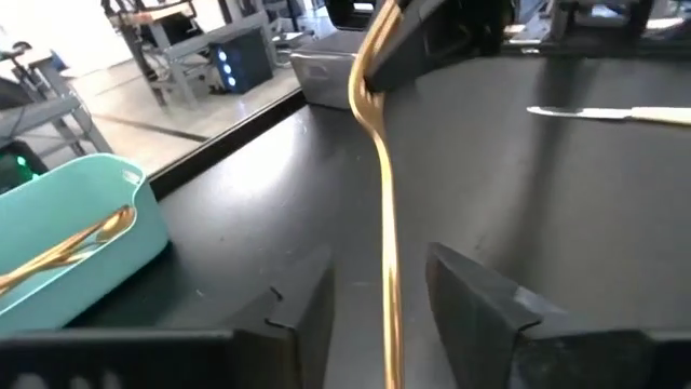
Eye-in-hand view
Q1. If this image were shown on a transparent display and viewed from its front, is the shiny blade located at column 606, row 113 to the right or left of the gold utensil located at column 66, row 253?
A1. right

Q2. If a depth image from this camera shows near things brighter, would the gold utensil located at column 66, row 253 appear brighter than the gold fork located at column 365, row 102?
A2. no

Q3. If this were one lens of a stereo pair, which would show the larger disparity between left and right images: the gold fork located at column 365, row 102 or the shiny blade located at column 606, row 113?
A3. the gold fork

Q4. Which half of a mirrored copy of this photo contains the shiny blade located at column 606, row 113, left or right?
A4. left

Q5. Reading the scene left to right like a line of text, which comes first, the gold utensil located at column 66, row 253 or the gold fork located at column 365, row 102?
A5. the gold utensil

